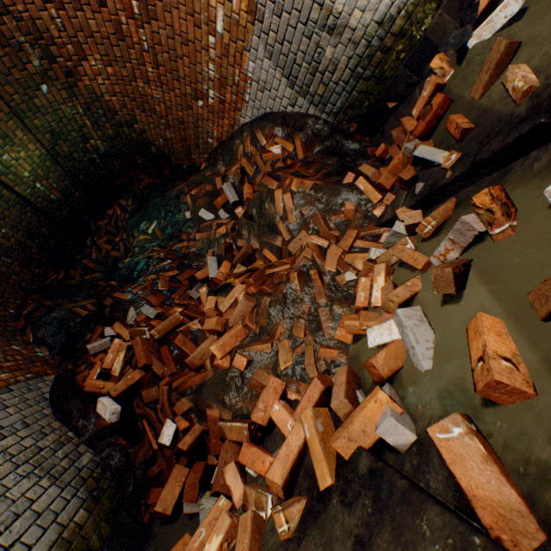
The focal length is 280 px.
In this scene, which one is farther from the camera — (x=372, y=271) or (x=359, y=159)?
(x=359, y=159)

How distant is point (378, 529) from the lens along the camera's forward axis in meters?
0.85

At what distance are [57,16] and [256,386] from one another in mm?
4733

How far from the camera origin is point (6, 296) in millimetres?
4398

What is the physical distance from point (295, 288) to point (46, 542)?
7.45 feet

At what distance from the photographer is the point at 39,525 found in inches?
69.1

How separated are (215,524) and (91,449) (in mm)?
2084

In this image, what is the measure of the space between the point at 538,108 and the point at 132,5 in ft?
14.0

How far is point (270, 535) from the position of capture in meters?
1.23

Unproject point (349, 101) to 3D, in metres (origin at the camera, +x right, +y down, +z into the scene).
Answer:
(0.87, -2.05, 3.23)

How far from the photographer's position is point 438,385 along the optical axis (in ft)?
3.66

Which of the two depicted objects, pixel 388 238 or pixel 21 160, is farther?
pixel 21 160

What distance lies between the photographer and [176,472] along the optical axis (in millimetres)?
2076

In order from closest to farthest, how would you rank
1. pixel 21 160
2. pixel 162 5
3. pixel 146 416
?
pixel 146 416 → pixel 162 5 → pixel 21 160

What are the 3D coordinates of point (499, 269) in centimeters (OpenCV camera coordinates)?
(96, -3, 117)

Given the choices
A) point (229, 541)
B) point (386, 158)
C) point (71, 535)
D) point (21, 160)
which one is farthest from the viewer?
point (21, 160)

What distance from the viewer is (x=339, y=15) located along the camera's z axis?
8.46 feet

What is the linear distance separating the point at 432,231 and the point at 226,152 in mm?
3467

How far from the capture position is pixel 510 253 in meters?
1.17

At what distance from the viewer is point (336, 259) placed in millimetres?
2410

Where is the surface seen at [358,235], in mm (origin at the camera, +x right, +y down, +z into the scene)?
(785, -378, 2602)

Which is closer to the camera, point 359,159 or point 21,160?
point 359,159

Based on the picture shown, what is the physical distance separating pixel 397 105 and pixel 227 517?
3704 millimetres
